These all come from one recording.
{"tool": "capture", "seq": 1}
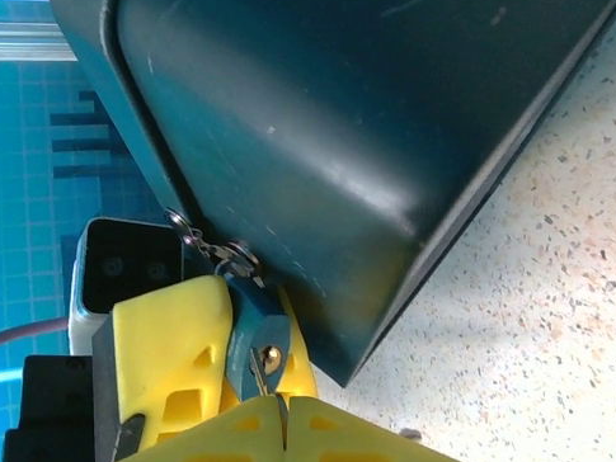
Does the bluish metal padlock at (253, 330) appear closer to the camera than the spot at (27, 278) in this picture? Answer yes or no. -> Yes
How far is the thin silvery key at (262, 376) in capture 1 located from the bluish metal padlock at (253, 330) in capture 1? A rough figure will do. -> Approximately 13mm
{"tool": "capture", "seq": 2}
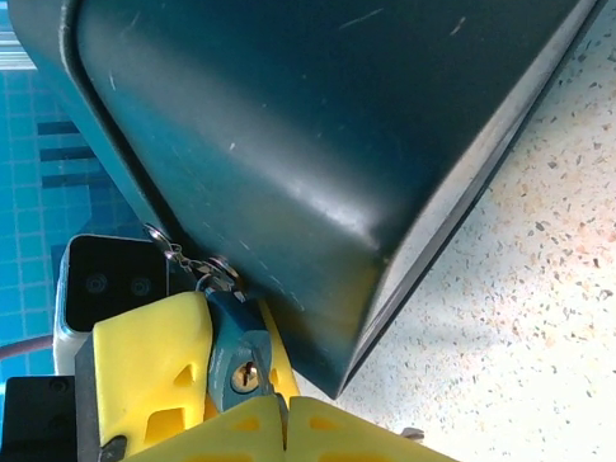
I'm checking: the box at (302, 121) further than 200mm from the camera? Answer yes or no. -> No
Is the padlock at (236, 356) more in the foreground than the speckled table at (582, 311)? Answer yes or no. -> Yes
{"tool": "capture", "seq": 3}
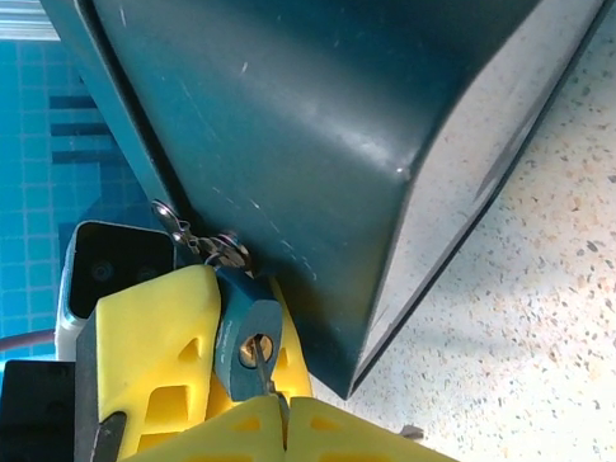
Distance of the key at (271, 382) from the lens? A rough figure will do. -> Approximately 116mm
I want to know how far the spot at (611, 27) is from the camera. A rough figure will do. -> Approximately 180mm
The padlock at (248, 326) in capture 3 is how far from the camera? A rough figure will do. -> Approximately 109mm
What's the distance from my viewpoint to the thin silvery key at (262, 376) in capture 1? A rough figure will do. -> Approximately 120mm
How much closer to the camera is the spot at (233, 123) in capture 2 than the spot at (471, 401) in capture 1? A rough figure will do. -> 209mm
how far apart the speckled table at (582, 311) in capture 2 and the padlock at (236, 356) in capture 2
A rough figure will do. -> Approximately 151mm
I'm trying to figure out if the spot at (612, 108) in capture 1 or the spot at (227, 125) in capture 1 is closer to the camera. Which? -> The spot at (227, 125) in capture 1
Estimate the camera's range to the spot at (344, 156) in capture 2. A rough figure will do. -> Approximately 66mm
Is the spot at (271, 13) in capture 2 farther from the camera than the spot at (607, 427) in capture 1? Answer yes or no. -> No
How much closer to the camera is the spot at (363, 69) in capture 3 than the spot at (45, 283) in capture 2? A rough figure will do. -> 636mm
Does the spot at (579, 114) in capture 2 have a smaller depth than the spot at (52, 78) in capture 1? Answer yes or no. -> Yes
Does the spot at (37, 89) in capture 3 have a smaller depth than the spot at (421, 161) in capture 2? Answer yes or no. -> No
